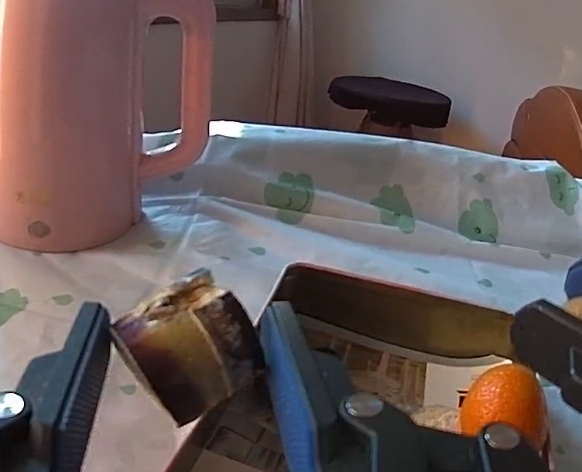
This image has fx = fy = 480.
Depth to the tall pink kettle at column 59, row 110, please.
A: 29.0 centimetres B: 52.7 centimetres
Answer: A: 29.0 centimetres
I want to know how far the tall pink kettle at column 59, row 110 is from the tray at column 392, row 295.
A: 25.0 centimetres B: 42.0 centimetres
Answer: A: 25.0 centimetres
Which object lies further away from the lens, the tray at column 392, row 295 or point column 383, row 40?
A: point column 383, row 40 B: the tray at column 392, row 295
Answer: A: point column 383, row 40
